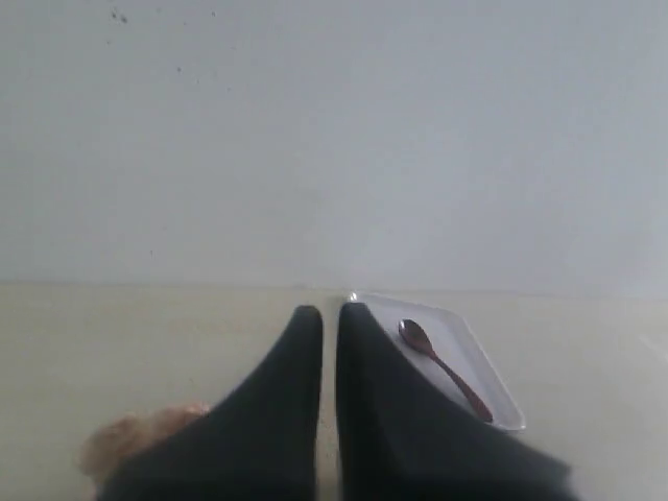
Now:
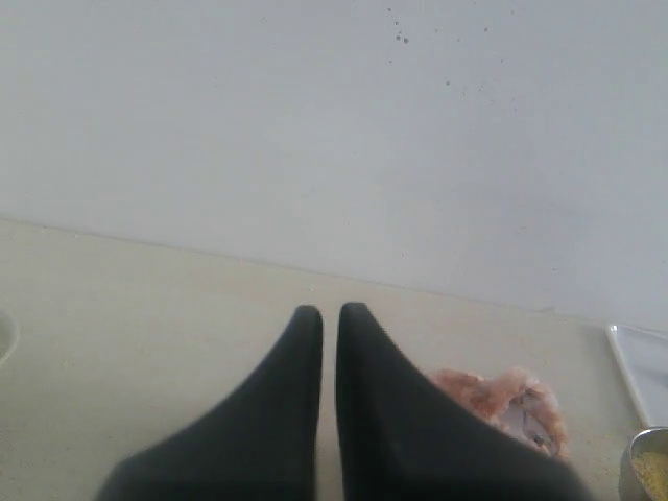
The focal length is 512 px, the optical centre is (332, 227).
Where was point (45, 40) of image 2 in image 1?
out of view
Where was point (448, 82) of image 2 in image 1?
[179, 74]
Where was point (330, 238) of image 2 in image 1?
[61, 243]
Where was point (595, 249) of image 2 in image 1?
[335, 230]
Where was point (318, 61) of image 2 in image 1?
[15, 43]
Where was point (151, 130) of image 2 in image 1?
out of view
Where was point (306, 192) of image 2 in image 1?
[21, 195]
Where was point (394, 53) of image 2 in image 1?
[112, 39]
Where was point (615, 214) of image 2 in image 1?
[348, 198]
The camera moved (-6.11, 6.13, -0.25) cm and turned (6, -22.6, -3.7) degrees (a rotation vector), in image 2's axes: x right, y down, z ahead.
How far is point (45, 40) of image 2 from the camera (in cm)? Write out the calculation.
Match in image 1: out of view, so can't triangulate
Depth by eye ~ 58.5 cm
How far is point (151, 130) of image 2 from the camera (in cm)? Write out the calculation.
Match in image 1: out of view, so can't triangulate
Depth by eye ~ 62.7 cm
